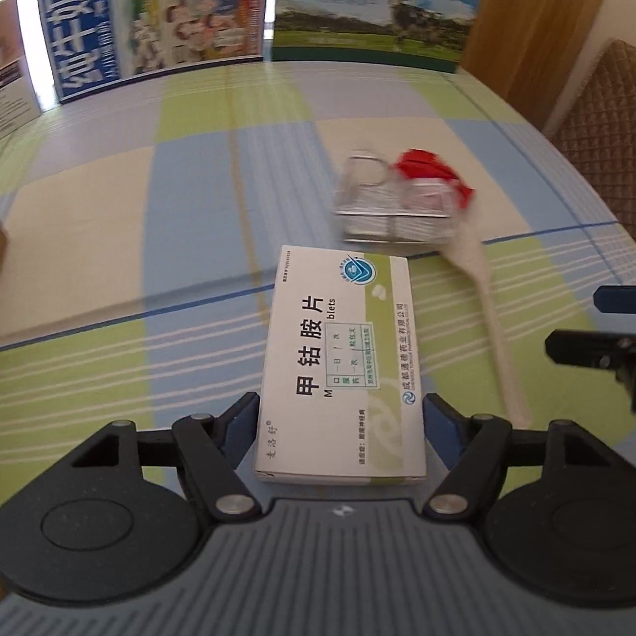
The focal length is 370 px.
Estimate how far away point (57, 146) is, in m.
0.257
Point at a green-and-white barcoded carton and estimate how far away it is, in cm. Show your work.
Location: (342, 392)
Edges: (264, 362), (418, 375)
Apparent size = √((418 − 264)² + (375 − 362)²) = 155 px
Real size ≈ 6.5 cm
Distance from the camera = focal length × real size ÷ apparent size = 370 × 6.5 ÷ 155 = 15.5 cm
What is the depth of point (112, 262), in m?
0.198
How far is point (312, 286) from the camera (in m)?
0.171
